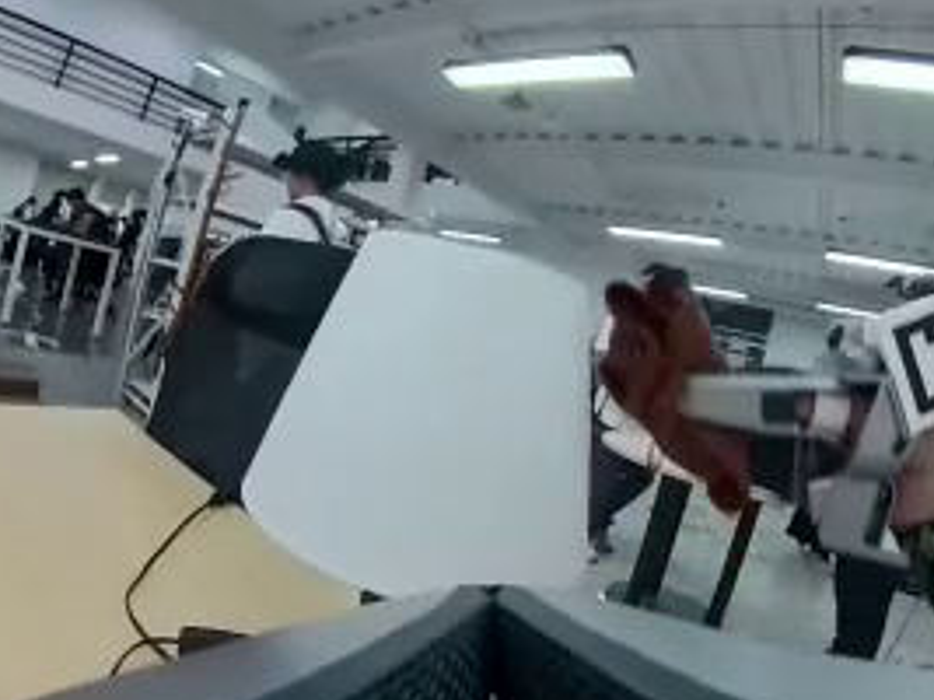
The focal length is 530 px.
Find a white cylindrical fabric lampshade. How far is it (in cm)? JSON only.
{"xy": [421, 456], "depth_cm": 24.8}
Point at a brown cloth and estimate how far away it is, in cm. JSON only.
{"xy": [662, 330], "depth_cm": 30.3}
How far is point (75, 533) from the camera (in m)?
0.48
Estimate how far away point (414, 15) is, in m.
2.92
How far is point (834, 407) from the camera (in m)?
0.26
